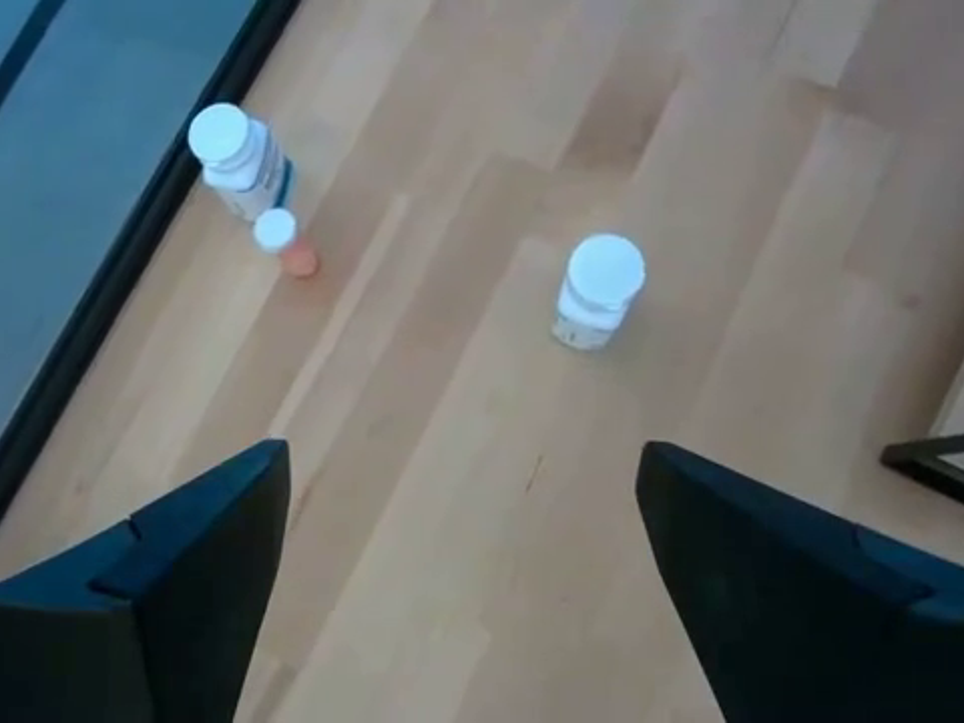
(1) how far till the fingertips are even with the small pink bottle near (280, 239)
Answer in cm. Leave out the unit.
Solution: 30.4
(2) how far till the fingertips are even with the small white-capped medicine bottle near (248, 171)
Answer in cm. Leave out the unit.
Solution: 33.1
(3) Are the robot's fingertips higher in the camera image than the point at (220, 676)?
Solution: yes
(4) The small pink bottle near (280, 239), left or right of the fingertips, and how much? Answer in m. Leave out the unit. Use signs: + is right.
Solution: -0.087
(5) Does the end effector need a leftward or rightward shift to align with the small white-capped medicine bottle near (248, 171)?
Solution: left
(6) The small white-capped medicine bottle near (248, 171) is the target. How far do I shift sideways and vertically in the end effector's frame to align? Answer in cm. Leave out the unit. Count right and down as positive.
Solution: [-11.0, -3.2]
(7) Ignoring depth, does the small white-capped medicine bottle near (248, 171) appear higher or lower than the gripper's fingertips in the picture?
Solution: higher
